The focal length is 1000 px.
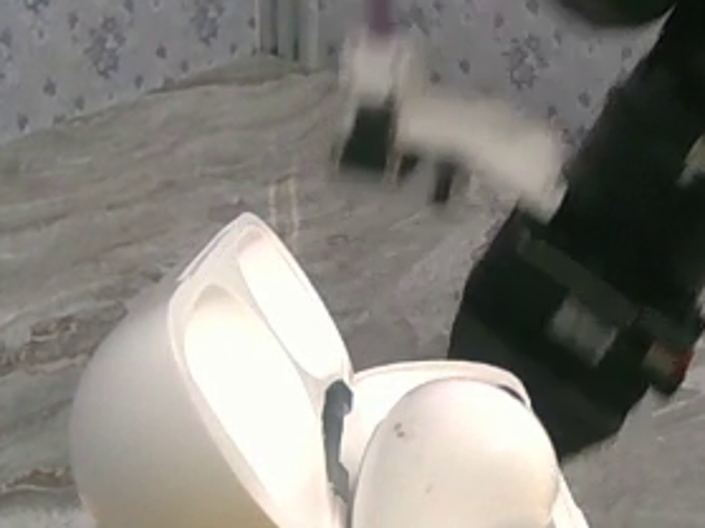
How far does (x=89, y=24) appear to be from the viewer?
30.92 inches

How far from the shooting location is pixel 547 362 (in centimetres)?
28.7

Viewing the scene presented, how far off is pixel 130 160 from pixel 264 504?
2.185 feet

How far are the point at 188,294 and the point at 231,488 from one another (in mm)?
15

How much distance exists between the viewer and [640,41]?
760 millimetres

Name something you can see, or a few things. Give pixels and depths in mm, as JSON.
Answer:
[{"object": "lid", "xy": [190, 433], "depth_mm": 62}]

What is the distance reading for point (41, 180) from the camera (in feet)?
2.21

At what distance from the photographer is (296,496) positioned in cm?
6.7

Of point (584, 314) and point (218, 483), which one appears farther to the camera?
point (584, 314)

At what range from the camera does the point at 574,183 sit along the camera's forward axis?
285 millimetres

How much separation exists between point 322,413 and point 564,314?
0.20 m

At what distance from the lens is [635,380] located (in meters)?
0.28

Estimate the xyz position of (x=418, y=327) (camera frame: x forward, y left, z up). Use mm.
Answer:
(534, -36, -34)

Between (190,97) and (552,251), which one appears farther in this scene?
(190,97)

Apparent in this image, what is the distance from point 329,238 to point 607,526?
0.889ft

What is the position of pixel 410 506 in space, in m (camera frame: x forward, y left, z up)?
(0.068, -0.004, -0.017)

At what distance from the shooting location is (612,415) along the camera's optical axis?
0.29 meters
